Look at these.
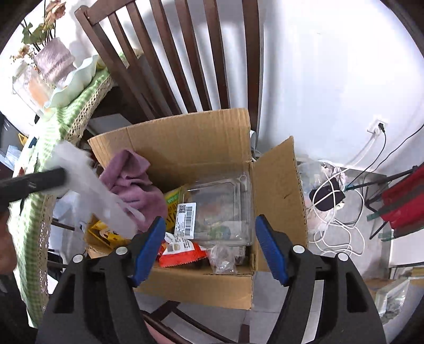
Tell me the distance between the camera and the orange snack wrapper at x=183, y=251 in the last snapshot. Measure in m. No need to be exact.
0.21

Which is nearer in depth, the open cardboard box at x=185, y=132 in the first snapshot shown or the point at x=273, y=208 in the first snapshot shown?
point at x=273, y=208 in the first snapshot shown

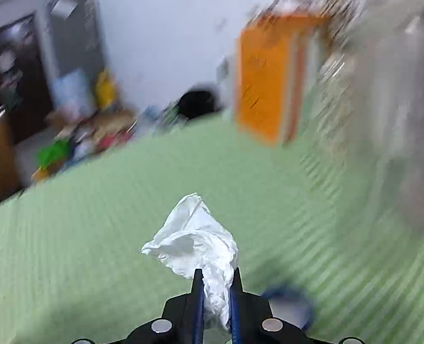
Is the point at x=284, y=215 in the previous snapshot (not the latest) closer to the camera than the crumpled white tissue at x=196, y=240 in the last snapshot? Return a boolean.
false

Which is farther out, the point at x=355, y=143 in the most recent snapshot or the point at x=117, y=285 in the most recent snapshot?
point at x=355, y=143 in the most recent snapshot

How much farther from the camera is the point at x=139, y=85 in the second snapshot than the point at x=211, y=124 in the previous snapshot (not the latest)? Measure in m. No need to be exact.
1.45

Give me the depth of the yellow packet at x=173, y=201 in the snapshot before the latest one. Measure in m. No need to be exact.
0.29

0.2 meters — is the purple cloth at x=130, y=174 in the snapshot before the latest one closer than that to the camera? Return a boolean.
false

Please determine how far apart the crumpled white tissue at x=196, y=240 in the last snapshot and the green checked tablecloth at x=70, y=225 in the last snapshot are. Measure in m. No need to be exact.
0.29

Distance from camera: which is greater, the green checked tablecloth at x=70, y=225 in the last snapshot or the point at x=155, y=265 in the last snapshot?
green checked tablecloth at x=70, y=225 in the last snapshot

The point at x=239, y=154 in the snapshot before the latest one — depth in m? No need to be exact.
0.23

